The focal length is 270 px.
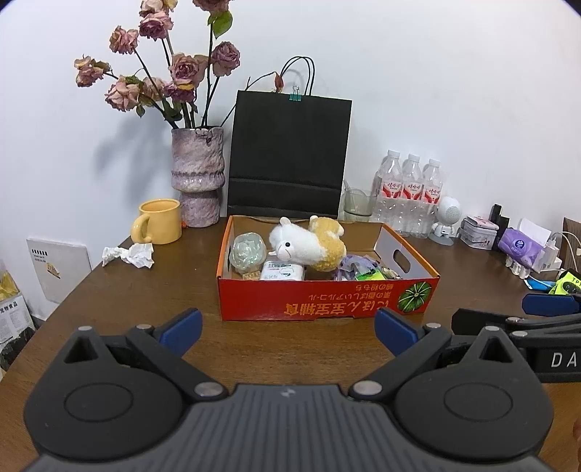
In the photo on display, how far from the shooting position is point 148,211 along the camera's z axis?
0.51 meters

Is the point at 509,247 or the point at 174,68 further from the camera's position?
the point at 509,247

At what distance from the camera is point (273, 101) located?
52.8 cm

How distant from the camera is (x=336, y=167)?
567 millimetres

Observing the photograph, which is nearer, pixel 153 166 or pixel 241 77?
pixel 241 77

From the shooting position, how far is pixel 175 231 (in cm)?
55.8

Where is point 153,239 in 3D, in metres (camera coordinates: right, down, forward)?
(-0.291, -0.009, 0.531)

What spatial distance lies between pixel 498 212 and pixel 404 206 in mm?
385

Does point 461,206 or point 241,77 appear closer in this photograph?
point 241,77

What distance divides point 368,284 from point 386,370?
29.8cm

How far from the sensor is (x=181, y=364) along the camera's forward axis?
0.227ft

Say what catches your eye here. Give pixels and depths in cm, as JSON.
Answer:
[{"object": "red cardboard box", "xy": [326, 308], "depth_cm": 36.5}, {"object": "purple wrapper", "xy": [350, 263], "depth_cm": 44.7}, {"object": "white pack", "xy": [283, 270], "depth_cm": 40.1}, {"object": "white-and-yellow plush alpaca", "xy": [304, 245], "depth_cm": 39.7}, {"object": "greenish wrapped ball", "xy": [248, 251], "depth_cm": 43.5}, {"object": "crumpled white tissue", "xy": [129, 254], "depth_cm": 45.9}]

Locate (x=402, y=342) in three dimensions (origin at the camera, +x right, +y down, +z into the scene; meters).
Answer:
(0.050, 0.043, 0.106)

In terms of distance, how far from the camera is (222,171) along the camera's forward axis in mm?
620

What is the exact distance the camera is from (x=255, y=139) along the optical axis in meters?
0.55

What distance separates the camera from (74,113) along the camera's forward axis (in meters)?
0.59

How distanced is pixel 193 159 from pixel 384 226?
1.450ft

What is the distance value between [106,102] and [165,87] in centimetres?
38.2
